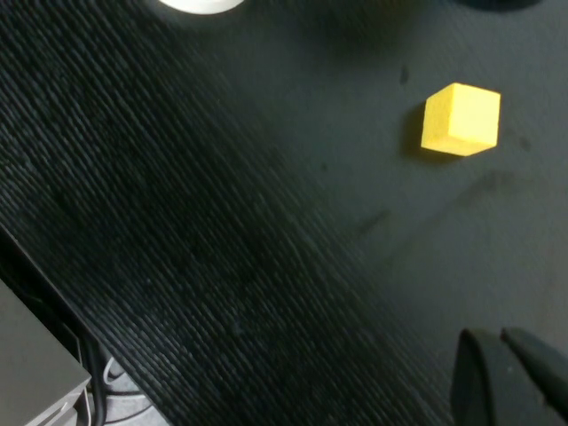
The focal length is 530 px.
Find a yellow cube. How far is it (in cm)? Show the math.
Location: (460, 118)
Edges: (423, 115), (498, 124)
Span in the image = √((498 - 423)² + (124 - 115)²) = 76 px
True span ≈ 4.8 cm
Distance = focal length · true span / span in the image = 530 · 4.8 / 76 = 33.5 cm
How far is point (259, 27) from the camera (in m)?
0.342
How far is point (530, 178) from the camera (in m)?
0.390
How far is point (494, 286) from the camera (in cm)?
37.5
